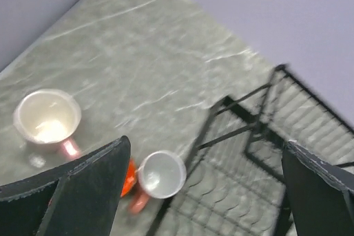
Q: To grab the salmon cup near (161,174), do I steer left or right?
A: left
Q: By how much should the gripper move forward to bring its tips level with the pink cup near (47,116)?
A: 17.6 cm
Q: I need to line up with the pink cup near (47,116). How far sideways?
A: left by 25.9 cm
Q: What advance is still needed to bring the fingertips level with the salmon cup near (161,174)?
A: 15.6 cm
